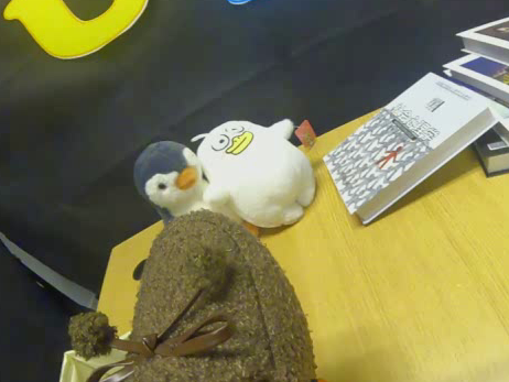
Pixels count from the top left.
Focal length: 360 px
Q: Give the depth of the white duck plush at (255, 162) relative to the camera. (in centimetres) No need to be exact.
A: 50 centimetres
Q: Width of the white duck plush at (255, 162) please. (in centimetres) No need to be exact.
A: 15 centimetres
